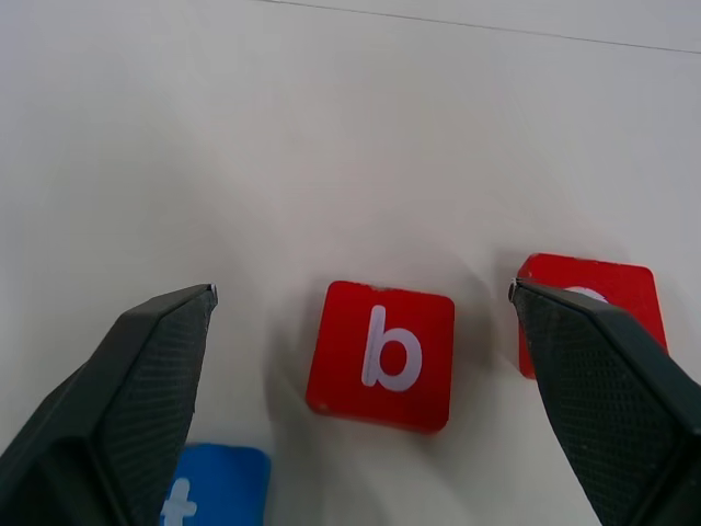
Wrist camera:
depth difference (pixel (380,19) farther than pixel (482,386)) (meters): 0.076
range to pixel (187,320) (meters): 0.084
nearer item, pixel (387,295) vs pixel (413,27): pixel (387,295)
